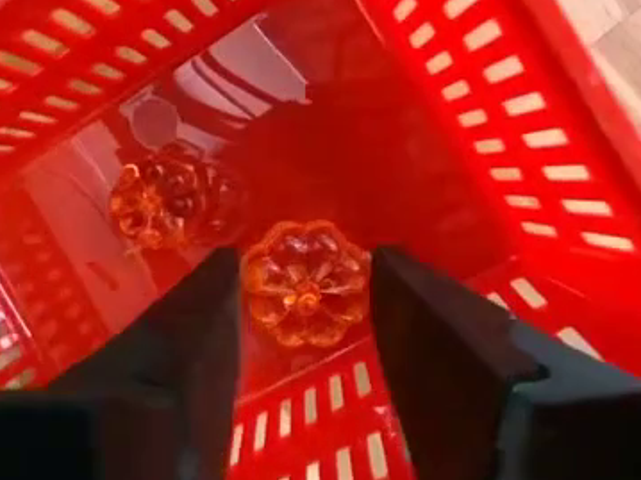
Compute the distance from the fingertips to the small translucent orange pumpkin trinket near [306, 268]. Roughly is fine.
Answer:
Around 0.02 meters
